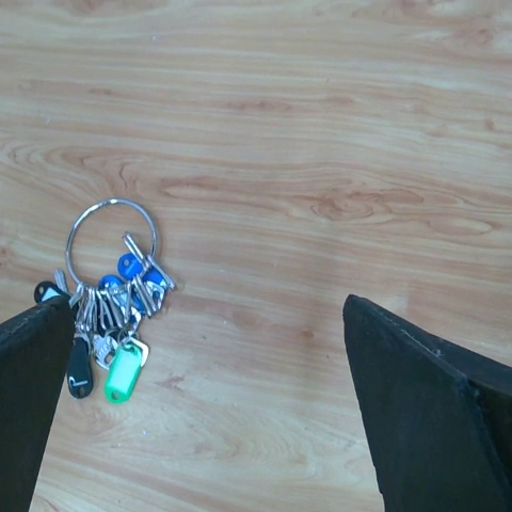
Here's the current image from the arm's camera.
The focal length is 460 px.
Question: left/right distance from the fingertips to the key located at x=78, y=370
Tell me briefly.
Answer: It comes to 9.9 cm left.

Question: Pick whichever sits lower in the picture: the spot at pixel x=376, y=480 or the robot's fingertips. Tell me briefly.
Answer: In the picture, the spot at pixel x=376, y=480 appears lower than the robot's fingertips.

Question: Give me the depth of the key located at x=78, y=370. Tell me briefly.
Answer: The key located at x=78, y=370 sits about 36.9 cm away.

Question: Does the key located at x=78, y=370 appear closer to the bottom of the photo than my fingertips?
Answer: Yes.

